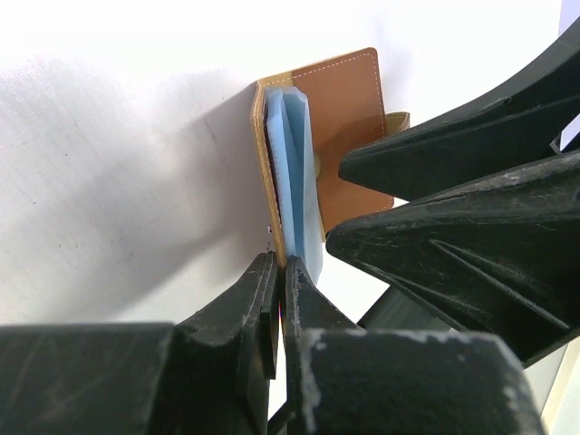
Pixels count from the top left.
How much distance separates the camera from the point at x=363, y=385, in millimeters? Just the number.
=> 32
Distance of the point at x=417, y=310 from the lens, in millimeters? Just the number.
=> 350
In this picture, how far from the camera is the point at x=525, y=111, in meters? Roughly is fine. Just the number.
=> 0.14
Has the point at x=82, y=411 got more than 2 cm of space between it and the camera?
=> Yes
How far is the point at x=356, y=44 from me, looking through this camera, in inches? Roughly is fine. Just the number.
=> 8
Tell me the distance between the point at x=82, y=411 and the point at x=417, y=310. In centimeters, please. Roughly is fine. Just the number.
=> 36
